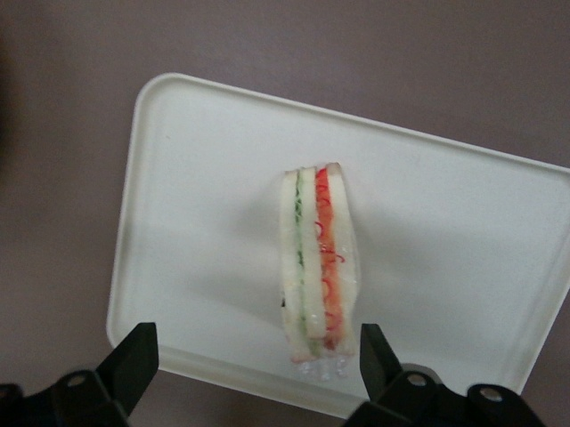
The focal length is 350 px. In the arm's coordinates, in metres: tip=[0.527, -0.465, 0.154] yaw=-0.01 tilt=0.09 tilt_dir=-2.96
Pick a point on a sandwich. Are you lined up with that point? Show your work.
Sandwich: pixel (316, 258)
Spot straight below the gripper: (277, 279)
Gap right in the image ~ 0.026 m
Gap up in the image ~ 0.012 m
Image right, in the arm's axes = (cos(yaw), sin(yaw)) = (cos(-0.01), sin(-0.01)) = (1.000, -0.010)
Image up, in the arm's axes = (-sin(yaw), cos(yaw)) = (0.010, 1.000)
Move = gap right * image right + gap up * image up = 0.026 * (1.000, -0.010) + 0.012 * (0.010, 1.000) = (0.026, 0.012) m
Target = tip + move = (0.527, -0.465) + (0.026, 0.012) = (0.553, -0.453) m
Length of the move = sqrt(0.026**2 + 0.012**2) = 0.029 m
Lined up (within 0.02 m)? 0.029 >= 0.02, so no
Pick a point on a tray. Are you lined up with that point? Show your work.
Tray: pixel (196, 222)
Spot straight below the gripper: (277, 279)
Gap right in the image ~ -0.080 m
Gap up in the image ~ 0.023 m
Image right, in the arm's axes = (cos(yaw), sin(yaw)) = (cos(-0.01), sin(-0.01)) = (1.000, -0.010)
Image up, in the arm's axes = (-sin(yaw), cos(yaw)) = (0.010, 1.000)
Move = gap right * image right + gap up * image up = -0.080 * (1.000, -0.010) + 0.023 * (0.010, 1.000) = (-0.080, 0.024) m
Target = tip + move = (0.527, -0.465) + (-0.080, 0.024) = (0.447, -0.441) m
Length of the move = sqrt((-0.080)**2 + 0.024**2) = 0.084 m
Lined up (within 0.02 m)? 0.084 >= 0.02, so no
